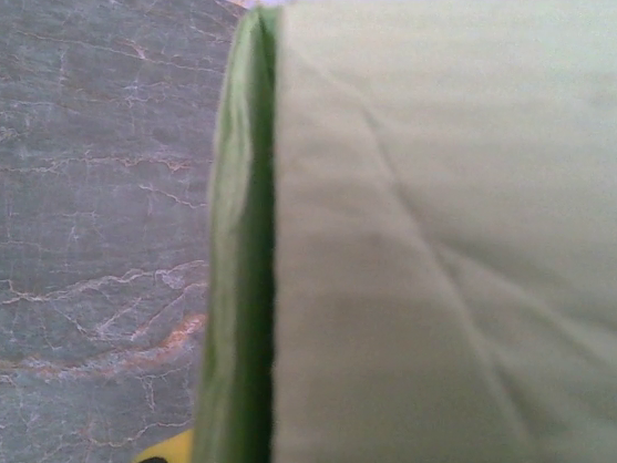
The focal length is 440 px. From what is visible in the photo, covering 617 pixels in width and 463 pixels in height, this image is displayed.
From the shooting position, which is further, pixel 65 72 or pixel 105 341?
pixel 65 72

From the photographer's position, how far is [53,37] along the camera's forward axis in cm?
26.3

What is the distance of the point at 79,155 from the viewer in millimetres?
223

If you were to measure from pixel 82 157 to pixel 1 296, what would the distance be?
82 millimetres

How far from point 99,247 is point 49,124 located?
3.15 inches

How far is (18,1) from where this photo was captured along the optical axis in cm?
27.0

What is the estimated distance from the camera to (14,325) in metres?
0.169

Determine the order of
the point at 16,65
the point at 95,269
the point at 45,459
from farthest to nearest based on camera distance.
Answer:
the point at 16,65 > the point at 95,269 > the point at 45,459

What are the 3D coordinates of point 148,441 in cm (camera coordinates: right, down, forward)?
(-6.1, 8.0, 16.2)

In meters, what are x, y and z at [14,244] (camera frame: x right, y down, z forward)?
(-0.128, 0.006, 0.186)

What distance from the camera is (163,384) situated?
6.91 inches

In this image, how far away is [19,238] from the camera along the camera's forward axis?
188mm

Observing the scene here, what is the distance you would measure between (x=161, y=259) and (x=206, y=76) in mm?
144

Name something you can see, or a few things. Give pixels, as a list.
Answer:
- card [451, 265]

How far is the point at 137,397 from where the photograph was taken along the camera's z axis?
17.0 centimetres

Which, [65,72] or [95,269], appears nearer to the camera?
[95,269]

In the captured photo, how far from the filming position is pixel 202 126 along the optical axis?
26.4 cm

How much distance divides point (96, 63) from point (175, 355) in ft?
0.615
